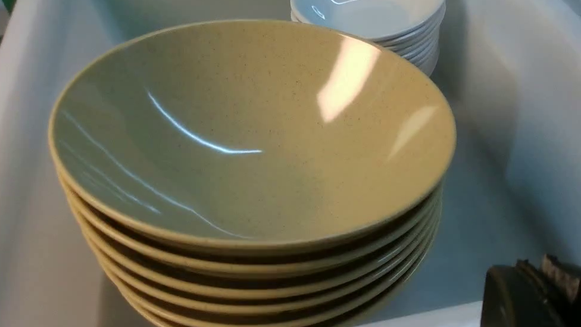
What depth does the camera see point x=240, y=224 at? 35 centimeters
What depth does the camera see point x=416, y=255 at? 28 centimeters
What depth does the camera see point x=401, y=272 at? 28 centimeters
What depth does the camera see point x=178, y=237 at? 23 centimeters
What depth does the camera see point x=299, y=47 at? 38 centimeters
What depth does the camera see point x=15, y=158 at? 35 centimeters
